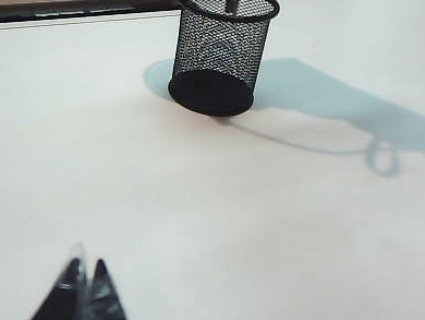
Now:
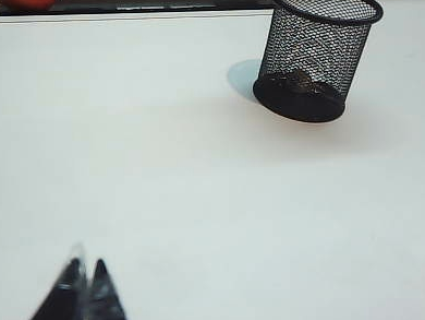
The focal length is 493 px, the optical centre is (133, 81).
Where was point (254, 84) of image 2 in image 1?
[169, 84]
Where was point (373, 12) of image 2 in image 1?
[270, 9]
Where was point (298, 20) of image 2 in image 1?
[204, 19]
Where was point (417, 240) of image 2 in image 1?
[321, 219]
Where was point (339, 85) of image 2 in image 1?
[246, 79]
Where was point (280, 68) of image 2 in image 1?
[193, 66]
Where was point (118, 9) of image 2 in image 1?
[32, 16]
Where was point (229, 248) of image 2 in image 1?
[148, 245]
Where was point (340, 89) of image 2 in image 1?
[247, 82]
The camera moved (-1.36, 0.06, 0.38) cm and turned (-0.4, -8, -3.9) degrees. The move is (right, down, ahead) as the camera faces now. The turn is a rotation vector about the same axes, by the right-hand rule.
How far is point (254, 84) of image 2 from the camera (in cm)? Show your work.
Match in image 1: (169, 84)
Lens distortion: small
With the camera's turn undone = (169, 84) rotated by (0.4, 8, 3.9) degrees = (239, 85)
Parallax in x = 239 - 254 = -15 px
Pixels from centre = 239 - 133 = 106 px
Depth = (focal length * move right - pixels from centre * move ahead) / parallax = (493 * (-1.36) - 106 * 0.38) / (-15) = (-670.48 - 40.28) / (-15) = -710.76 / (-15) = 47.4 cm
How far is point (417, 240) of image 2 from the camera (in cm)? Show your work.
Match in image 1: (321, 219)
Lens distortion: small
With the camera's turn undone = (321, 219) rotated by (0.4, 8, 3.9) degrees = (394, 240)
Parallax in x = 394 - 417 = -23 px
Pixels from centre = 394 - 133 = 261 px
Depth = (focal length * move right - pixels from centre * move ahead) / parallax = (493 * (-1.36) - 261 * 0.38) / (-23) = (-670.48 - 99.18) / (-23) = -769.66 / (-23) = 33.5 cm
